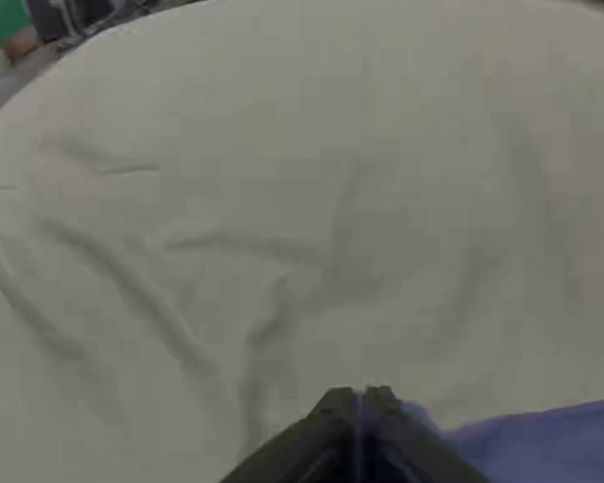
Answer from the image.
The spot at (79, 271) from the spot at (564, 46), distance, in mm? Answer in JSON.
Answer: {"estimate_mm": 862}
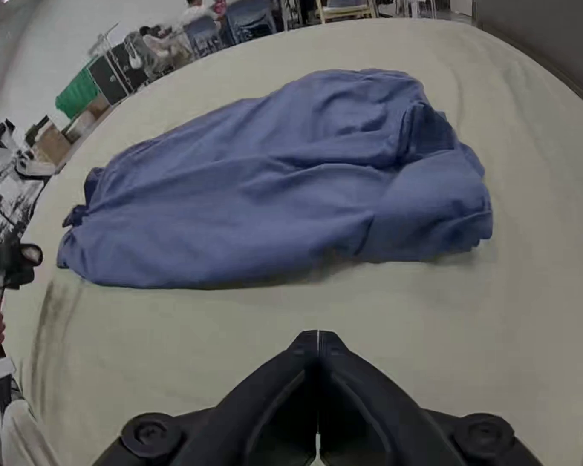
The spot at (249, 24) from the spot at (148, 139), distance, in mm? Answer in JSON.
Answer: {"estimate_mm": 2730}
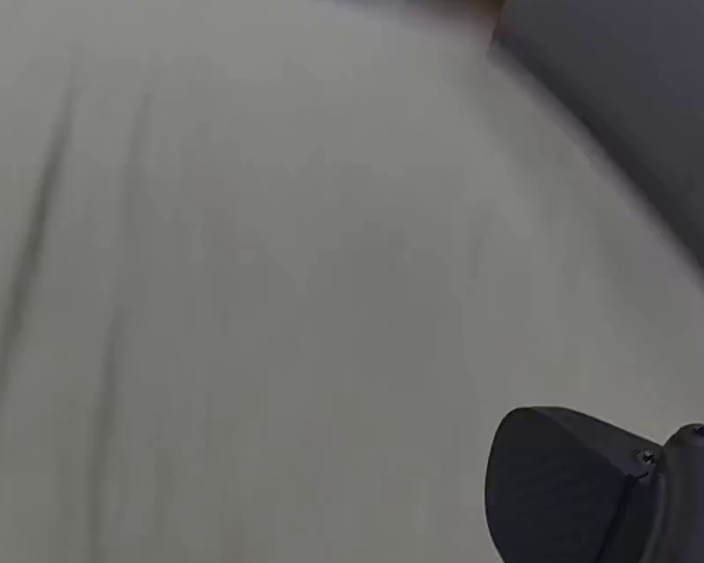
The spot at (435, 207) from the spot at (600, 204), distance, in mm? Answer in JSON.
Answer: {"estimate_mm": 363}
